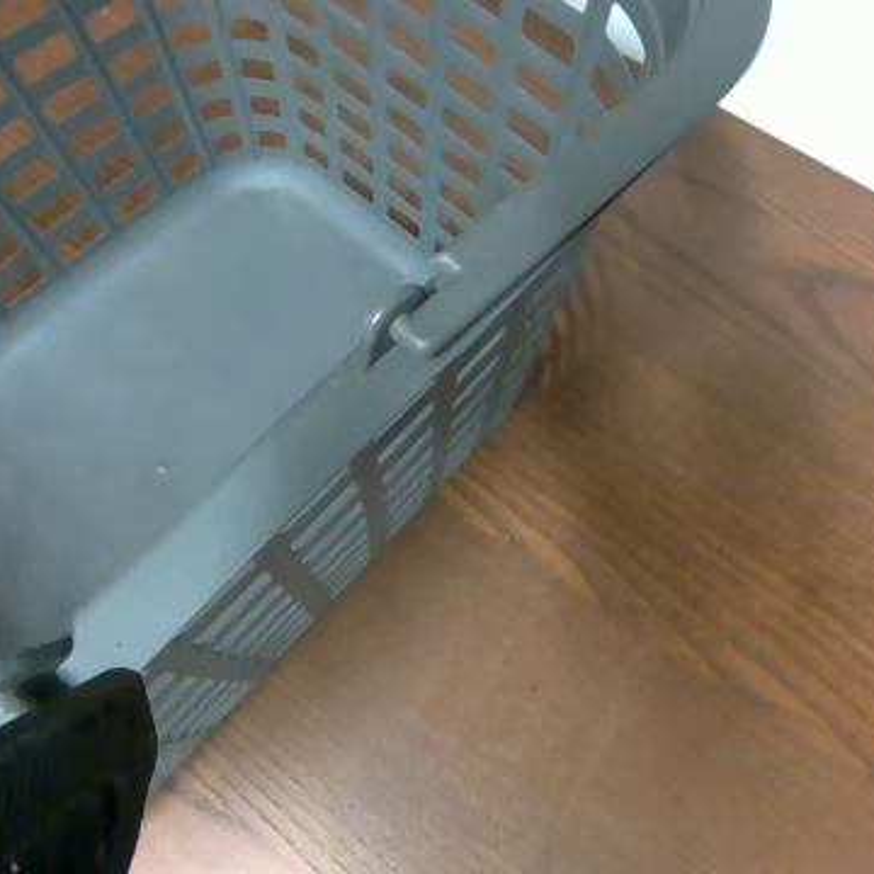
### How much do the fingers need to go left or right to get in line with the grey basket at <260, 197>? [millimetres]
left: 160 millimetres

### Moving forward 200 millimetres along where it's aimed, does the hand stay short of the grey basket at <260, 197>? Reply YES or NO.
YES

